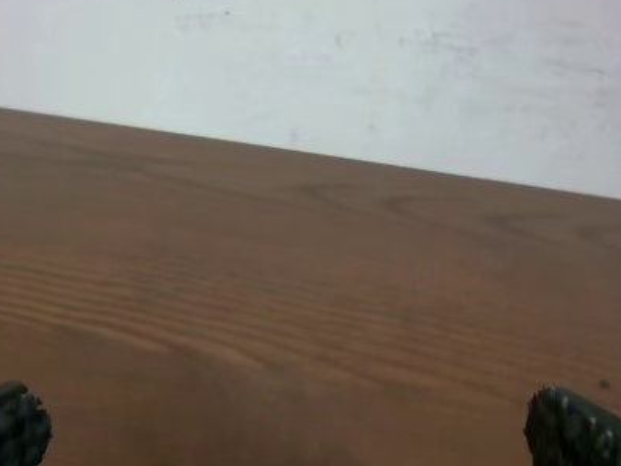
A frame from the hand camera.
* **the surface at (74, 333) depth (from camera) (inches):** 12.6
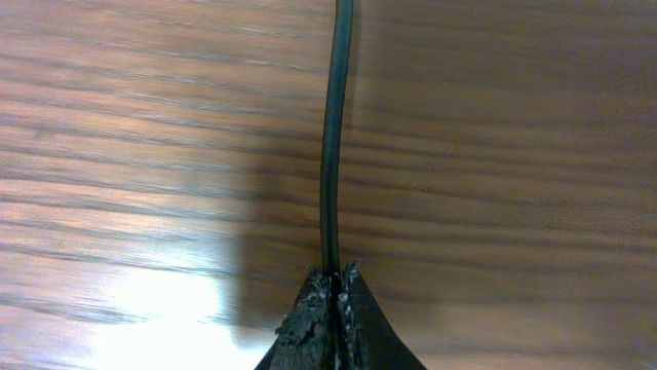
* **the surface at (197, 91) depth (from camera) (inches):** 3.8
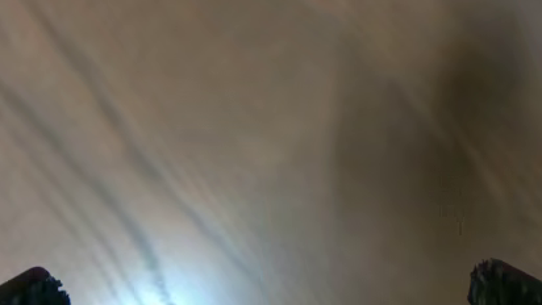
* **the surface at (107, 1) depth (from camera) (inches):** 14.5
